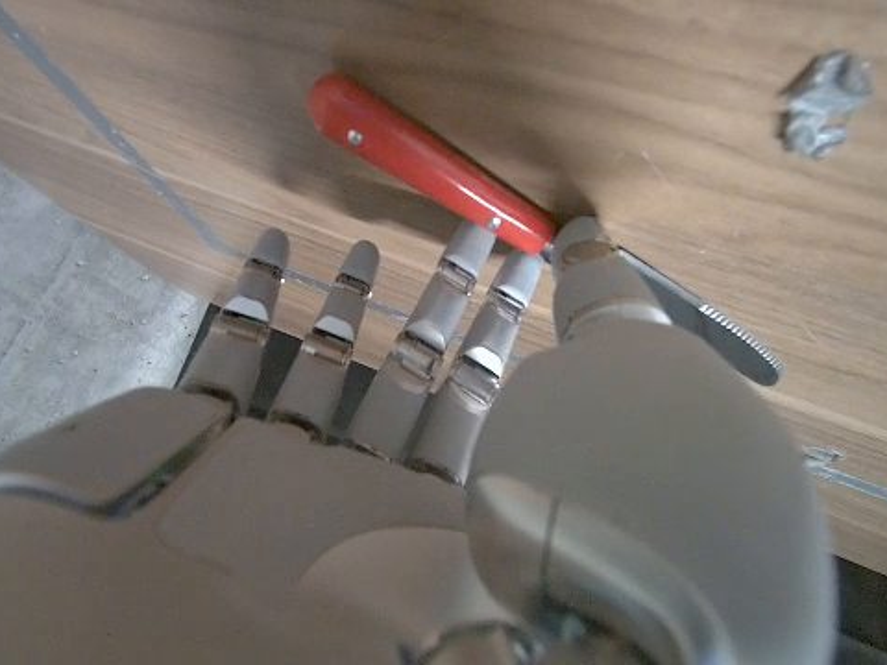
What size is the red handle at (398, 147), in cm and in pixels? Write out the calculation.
Actual span ≈ 8.4 cm
Edge pixels: (313, 90), (545, 245)
Span in pixels = √((545 - 313)² + (245 - 90)²) = 279 px
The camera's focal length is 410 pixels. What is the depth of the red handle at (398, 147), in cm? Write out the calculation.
Depth = focal length × actual span / span in pixels = 410 × 8.4 / 279 = 12.3 cm
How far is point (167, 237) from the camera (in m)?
0.371
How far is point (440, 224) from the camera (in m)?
0.176
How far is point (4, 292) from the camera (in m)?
0.402
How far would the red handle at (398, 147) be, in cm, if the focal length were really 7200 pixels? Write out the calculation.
Depth = focal length × actual span / span in pixels = 7200 × 8.4 / 279 = 216.8 cm
